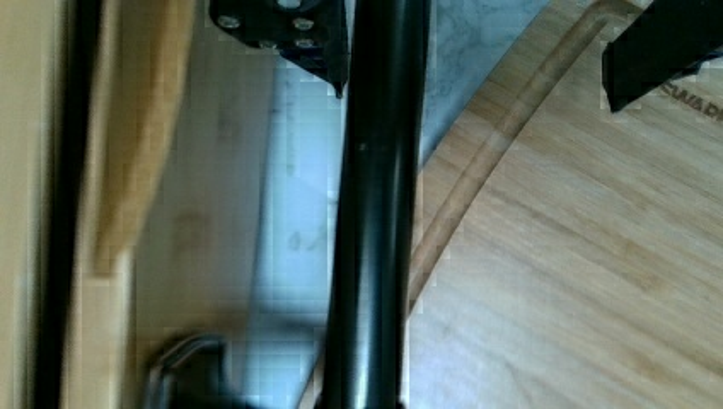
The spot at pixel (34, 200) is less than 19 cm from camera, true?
yes

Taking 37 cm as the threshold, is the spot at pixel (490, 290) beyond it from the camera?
no

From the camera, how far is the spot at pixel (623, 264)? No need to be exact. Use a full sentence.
In camera coordinates, the spot at pixel (623, 264) has a depth of 21 cm.

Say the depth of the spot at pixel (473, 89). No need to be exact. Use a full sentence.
The estimated depth of the spot at pixel (473, 89) from the camera is 23 cm.

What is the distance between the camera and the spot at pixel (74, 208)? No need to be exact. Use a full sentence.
From the viewpoint of this photo, the spot at pixel (74, 208) is 11 cm away.

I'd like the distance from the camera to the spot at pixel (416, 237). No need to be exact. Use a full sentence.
The z-distance from the camera to the spot at pixel (416, 237) is 21 cm.

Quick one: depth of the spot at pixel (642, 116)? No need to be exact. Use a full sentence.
The distance from the camera to the spot at pixel (642, 116) is 21 cm.

